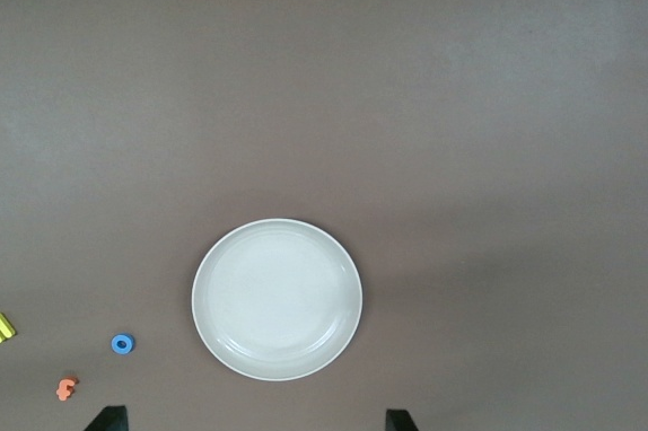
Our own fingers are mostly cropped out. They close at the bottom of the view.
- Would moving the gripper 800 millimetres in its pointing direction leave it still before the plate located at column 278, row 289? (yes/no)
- no
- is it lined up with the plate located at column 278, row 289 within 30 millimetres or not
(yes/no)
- yes
